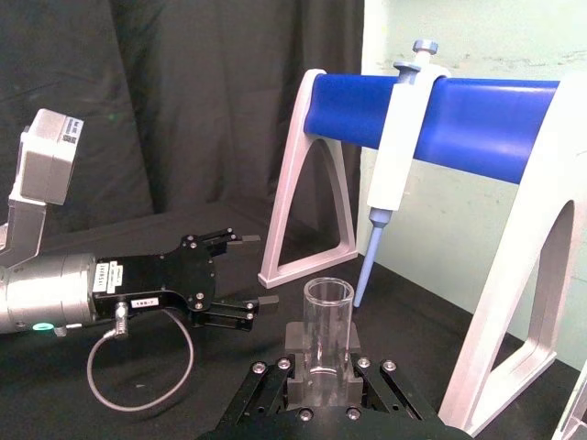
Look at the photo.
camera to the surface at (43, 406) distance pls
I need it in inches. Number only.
12.8
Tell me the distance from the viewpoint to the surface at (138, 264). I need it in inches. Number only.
12.2
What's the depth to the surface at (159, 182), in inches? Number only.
27.9
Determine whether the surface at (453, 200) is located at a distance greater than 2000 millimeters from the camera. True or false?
false
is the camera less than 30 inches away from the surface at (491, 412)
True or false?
true
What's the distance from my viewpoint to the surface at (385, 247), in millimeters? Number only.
934
